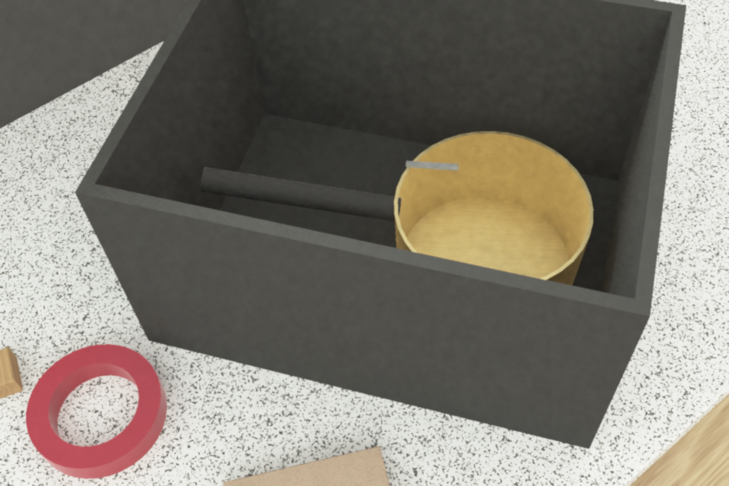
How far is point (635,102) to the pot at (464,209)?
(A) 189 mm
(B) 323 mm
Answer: A
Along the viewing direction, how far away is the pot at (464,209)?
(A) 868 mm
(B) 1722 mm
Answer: A
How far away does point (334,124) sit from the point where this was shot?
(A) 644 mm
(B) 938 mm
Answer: B
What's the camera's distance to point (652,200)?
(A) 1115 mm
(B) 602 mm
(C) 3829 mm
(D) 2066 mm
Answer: B
